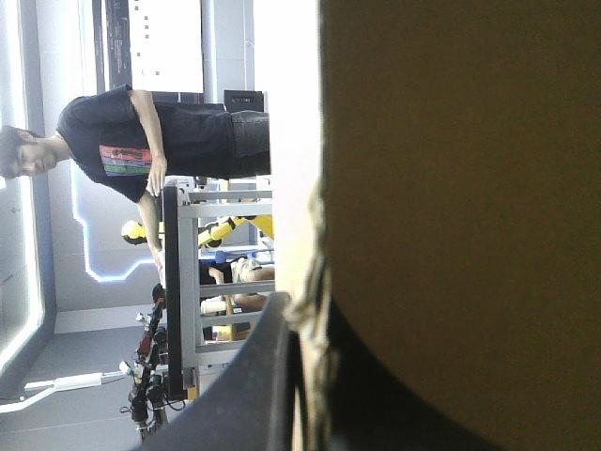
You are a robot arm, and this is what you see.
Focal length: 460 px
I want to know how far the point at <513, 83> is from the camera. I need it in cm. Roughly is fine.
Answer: 8 cm.
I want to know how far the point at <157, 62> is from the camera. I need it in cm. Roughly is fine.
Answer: 366 cm.
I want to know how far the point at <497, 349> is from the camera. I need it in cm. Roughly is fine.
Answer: 9 cm.
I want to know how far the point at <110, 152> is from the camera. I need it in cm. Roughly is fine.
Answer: 175 cm.
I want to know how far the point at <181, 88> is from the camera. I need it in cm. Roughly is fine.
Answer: 373 cm.
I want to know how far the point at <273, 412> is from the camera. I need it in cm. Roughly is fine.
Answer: 7 cm.
